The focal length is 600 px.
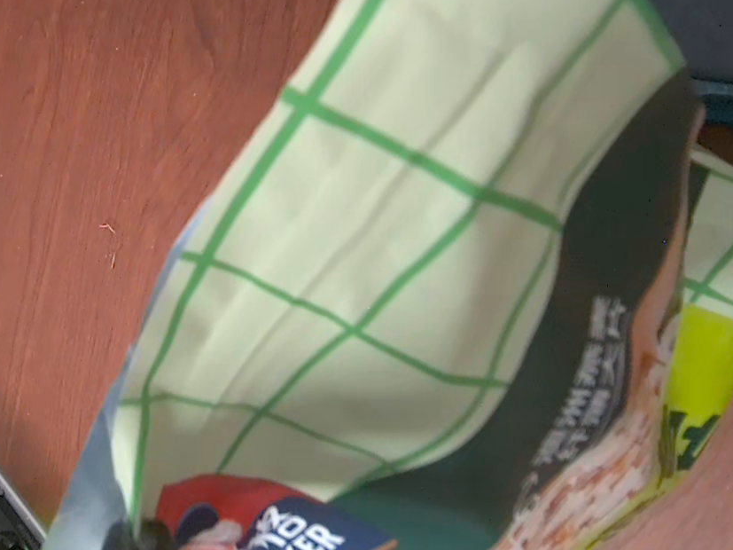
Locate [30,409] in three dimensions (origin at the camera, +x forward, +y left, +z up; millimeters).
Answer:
(400, 243, -97)

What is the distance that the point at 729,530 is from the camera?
0.248m

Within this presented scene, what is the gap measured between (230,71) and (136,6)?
0.303 ft

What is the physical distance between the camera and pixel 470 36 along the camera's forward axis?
0.076 meters

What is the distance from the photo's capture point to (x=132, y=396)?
87 millimetres

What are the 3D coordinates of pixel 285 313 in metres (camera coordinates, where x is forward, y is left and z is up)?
(0.092, 0.012, -0.005)

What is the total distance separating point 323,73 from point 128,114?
32.0 cm

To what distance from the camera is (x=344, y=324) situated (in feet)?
0.315

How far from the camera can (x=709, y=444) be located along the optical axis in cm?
24.8

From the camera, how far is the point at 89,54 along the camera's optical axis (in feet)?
1.203

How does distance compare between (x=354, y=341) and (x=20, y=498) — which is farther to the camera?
(x=20, y=498)

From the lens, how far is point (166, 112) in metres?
0.339

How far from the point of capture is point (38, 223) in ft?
1.289

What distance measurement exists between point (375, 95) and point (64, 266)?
1.209 feet

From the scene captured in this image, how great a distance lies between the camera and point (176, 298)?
84mm

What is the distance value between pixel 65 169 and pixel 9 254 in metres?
0.091

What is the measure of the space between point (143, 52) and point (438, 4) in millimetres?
324

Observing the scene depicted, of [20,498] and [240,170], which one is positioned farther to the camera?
[20,498]

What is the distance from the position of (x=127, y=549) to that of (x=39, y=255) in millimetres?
380

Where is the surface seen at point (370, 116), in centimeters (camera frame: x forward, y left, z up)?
(7.8, 0.0, 1.8)
